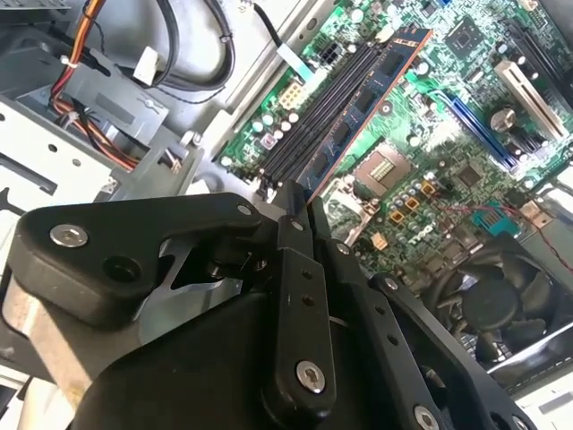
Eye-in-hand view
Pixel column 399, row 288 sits 115mm from the camera.
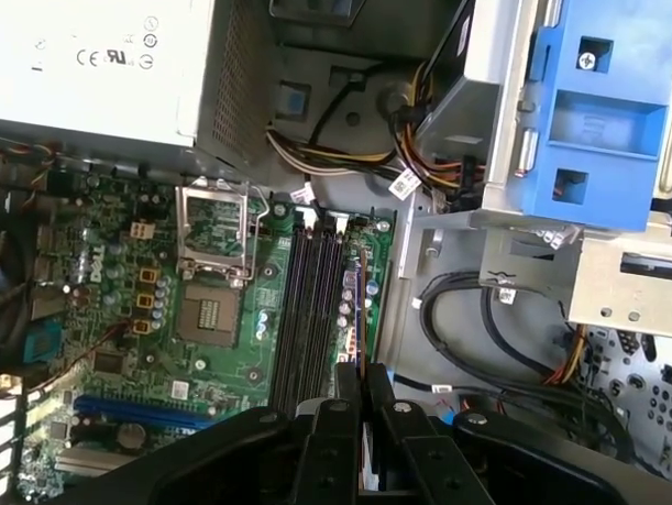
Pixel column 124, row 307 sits 304mm from the camera.
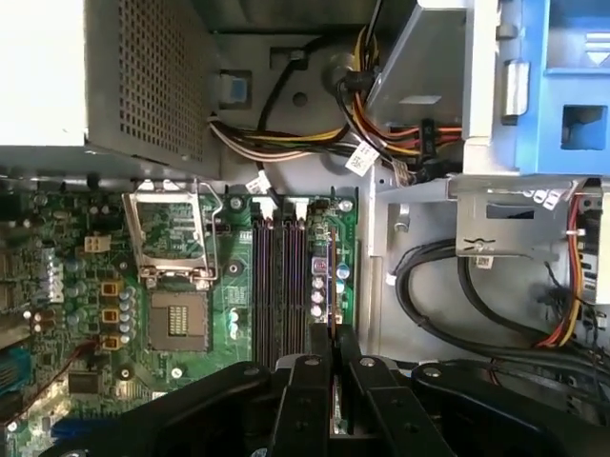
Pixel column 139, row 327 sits 255mm from the camera.
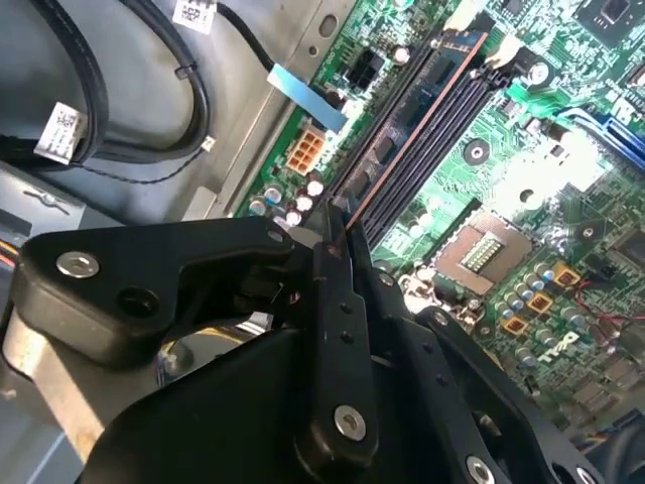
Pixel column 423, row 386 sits 77mm from the camera.
